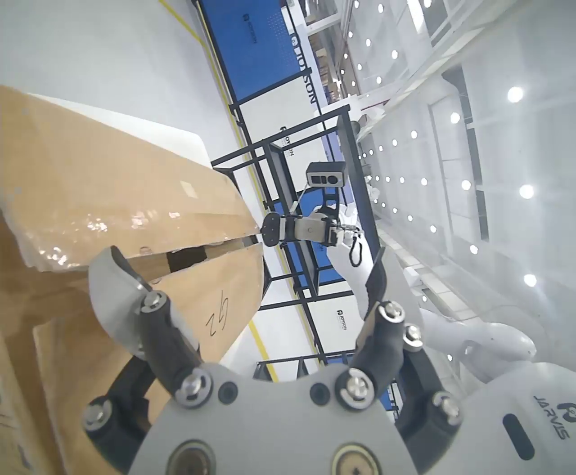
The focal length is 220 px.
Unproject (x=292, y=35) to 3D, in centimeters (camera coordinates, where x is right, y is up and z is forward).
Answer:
(20.5, 241.6, 239.7)

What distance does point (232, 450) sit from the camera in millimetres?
45

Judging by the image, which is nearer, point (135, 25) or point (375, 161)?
point (135, 25)

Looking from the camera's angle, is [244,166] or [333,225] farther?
[244,166]

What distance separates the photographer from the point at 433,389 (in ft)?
0.225

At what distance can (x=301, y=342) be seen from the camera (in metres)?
3.014

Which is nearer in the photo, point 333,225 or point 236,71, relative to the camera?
point 333,225

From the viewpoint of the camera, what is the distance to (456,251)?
4.641m

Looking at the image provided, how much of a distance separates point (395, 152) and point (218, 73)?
4.589 metres

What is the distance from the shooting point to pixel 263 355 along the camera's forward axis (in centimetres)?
197.2

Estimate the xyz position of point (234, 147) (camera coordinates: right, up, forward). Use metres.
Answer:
(-0.499, 1.150, 2.628)

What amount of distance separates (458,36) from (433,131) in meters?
1.679

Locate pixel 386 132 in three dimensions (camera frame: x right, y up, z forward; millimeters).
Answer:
(2804, 2750, 5313)

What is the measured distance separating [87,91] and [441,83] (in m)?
5.244

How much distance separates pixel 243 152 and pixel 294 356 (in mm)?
2521

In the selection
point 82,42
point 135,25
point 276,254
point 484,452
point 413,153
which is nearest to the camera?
point 484,452

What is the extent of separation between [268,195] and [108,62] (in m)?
2.218

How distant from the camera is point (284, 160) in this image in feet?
3.865

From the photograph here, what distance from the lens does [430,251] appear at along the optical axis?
525.9cm

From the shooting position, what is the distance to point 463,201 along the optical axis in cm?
411.2

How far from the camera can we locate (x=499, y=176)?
3.425 metres

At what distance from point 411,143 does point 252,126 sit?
4.014 metres

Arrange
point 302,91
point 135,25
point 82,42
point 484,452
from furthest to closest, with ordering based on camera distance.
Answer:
1. point 302,91
2. point 135,25
3. point 82,42
4. point 484,452
